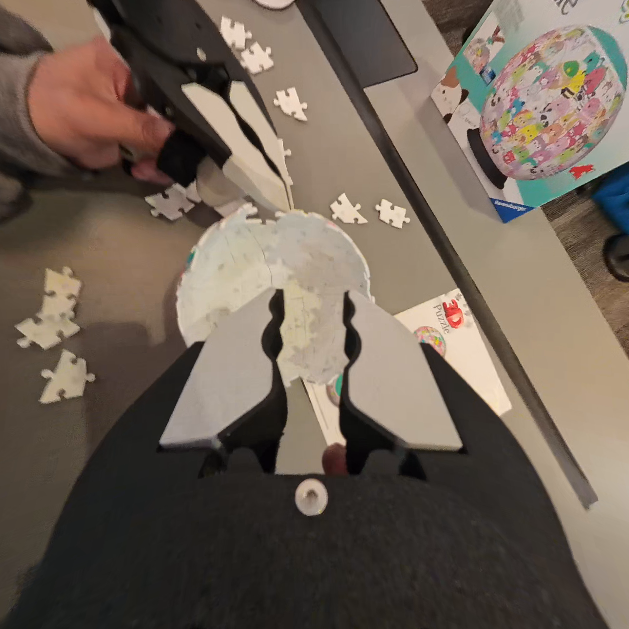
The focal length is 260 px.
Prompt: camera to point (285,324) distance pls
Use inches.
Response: 9.2 in

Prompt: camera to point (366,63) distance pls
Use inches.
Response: 12.7 in

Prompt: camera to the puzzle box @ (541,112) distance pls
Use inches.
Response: 10.1 in

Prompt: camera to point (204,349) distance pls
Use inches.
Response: 3.5 in

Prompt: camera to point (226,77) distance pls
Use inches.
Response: 7.0 in

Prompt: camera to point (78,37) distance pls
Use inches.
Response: 9.8 in

